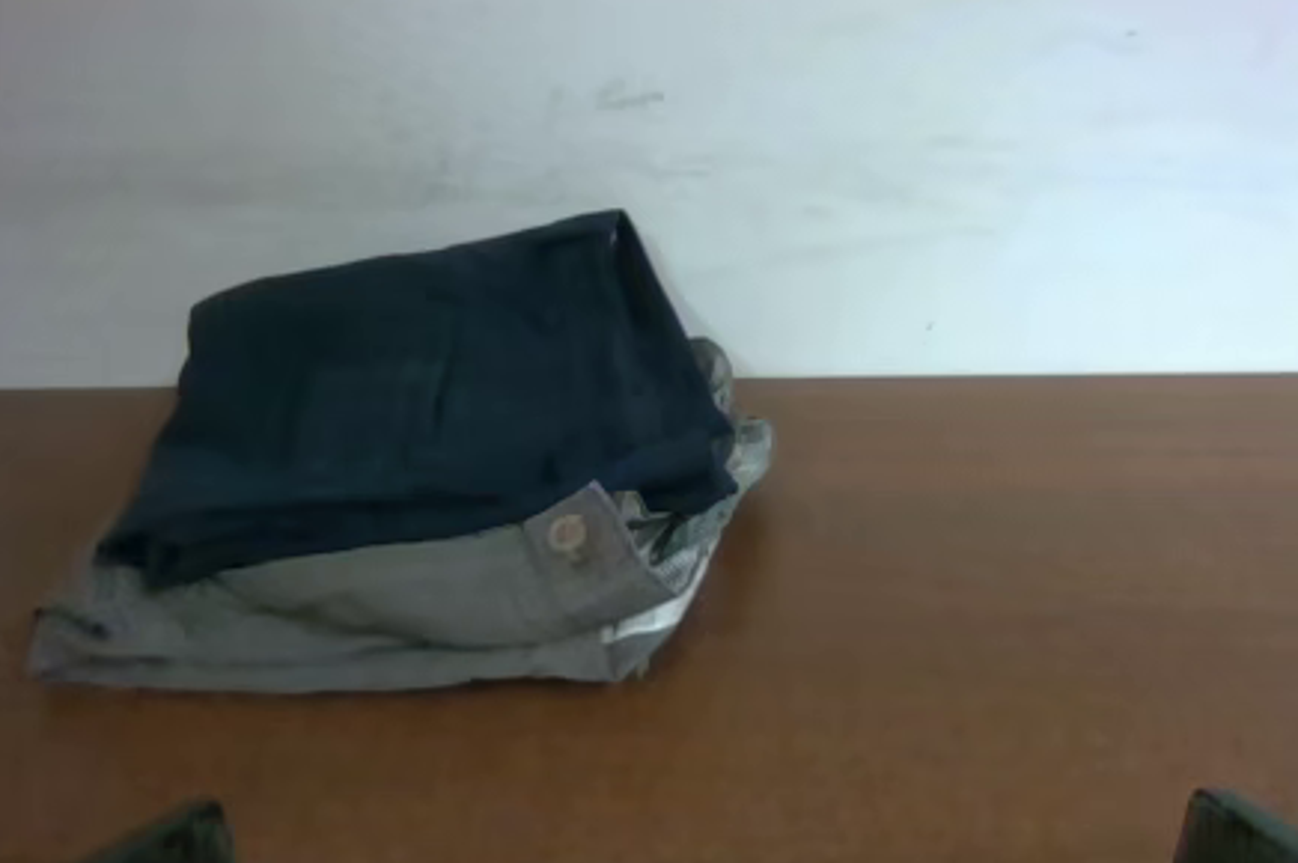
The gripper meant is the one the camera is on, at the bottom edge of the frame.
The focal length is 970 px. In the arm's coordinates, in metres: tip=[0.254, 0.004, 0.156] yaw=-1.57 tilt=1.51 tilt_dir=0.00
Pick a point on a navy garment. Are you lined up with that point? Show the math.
Navy garment: at (418, 388)
Spot straight below the gripper: below the image
Offset right in the image ≈ -0.137 m
Offset up in the image ≈ 0.346 m
Image right, in the arm's axes = (cos(yaw), sin(yaw)) = (cos(-1.57), sin(-1.57)) = (0.001, -1.000)
Image up, in the arm's axes = (-sin(yaw), cos(yaw)) = (1.000, 0.001)
Move = offset right · image right + offset up · image up = -0.137 · (0.001, -1.000) + 0.346 · (1.000, 0.001) = (0.346, 0.137) m
New position = tip + move = (0.254, 0.004) + (0.346, 0.137) = (0.600, 0.141) m
Distance to move = √(0.346² + 0.137²) = 0.372 m
Lined up (within 0.02 m)? 0.372 ≥ 0.02, so no
